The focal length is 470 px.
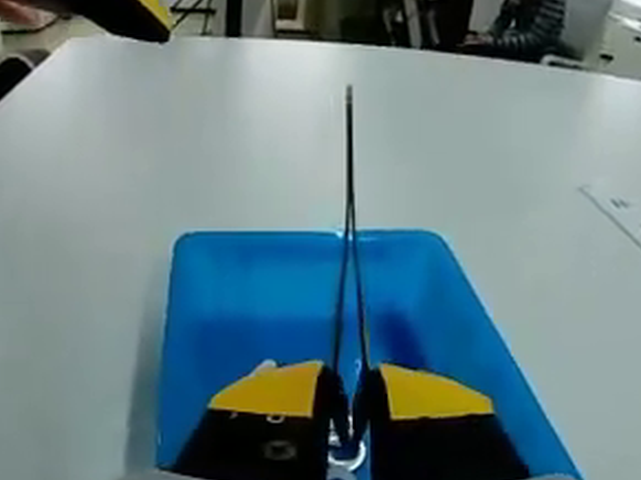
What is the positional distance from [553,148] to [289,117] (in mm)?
283

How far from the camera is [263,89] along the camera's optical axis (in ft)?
1.637

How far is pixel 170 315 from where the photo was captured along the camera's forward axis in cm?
16.1

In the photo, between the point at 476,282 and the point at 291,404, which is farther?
the point at 476,282

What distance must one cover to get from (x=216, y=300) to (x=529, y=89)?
61.1 centimetres

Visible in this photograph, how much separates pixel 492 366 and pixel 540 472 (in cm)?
4.8

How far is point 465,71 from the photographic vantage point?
659mm

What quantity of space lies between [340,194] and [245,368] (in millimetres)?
168

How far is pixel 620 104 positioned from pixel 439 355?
690 mm

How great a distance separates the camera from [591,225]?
331 millimetres

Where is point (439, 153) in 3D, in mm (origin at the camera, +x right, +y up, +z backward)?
(109, 78, -412)

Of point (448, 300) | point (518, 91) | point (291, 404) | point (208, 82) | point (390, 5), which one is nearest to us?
point (291, 404)

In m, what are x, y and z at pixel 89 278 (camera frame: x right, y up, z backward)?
(-0.128, -0.026, -0.237)

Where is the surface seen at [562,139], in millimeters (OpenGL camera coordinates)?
(279, 108, -475)

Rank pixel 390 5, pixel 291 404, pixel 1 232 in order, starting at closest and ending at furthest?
pixel 291 404, pixel 1 232, pixel 390 5

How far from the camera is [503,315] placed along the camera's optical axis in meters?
0.249

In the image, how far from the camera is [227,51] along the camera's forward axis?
1.992ft

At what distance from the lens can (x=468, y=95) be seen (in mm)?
558

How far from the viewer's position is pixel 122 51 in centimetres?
57.2

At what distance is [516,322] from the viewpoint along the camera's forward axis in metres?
0.244

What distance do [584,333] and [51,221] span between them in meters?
0.335

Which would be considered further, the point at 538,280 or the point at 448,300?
the point at 538,280

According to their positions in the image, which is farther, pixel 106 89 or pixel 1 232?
pixel 106 89
